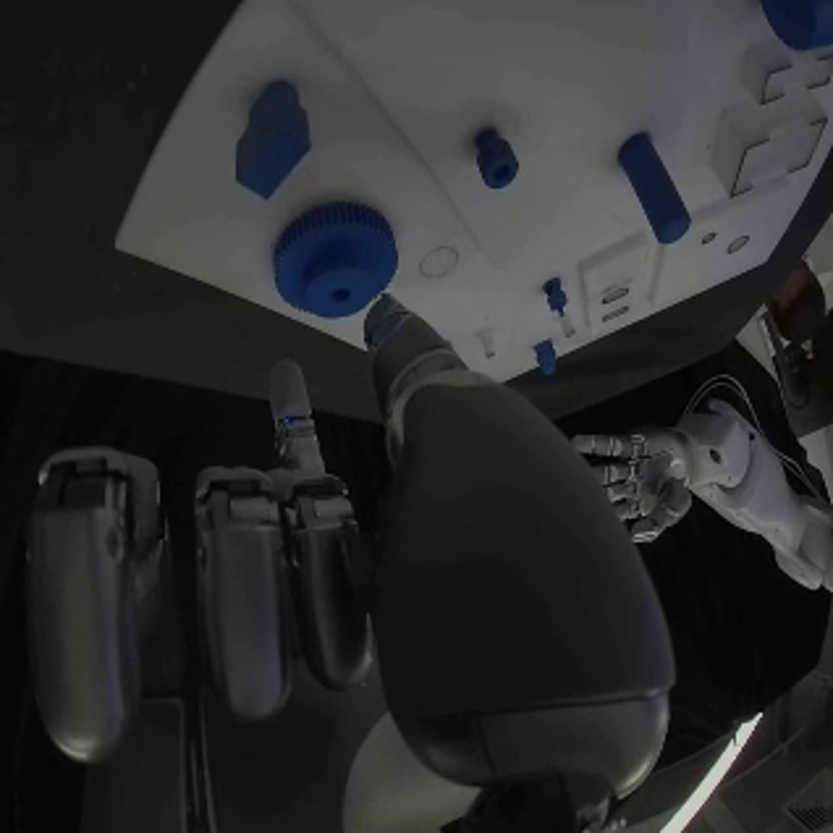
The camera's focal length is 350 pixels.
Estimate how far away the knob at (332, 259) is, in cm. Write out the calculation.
Physical span ~ 5.7 cm
Opposite edges: (288, 304), (379, 213)
Apparent span = sqrt((379 - 288)**2 + (304 - 213)**2) = 129 px
Depth = focal length * physical span / apparent span = 350 * 5.7 / 129 = 15.5 cm
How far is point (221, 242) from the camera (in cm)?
14.3
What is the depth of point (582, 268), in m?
0.211
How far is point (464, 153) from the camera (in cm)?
11.3
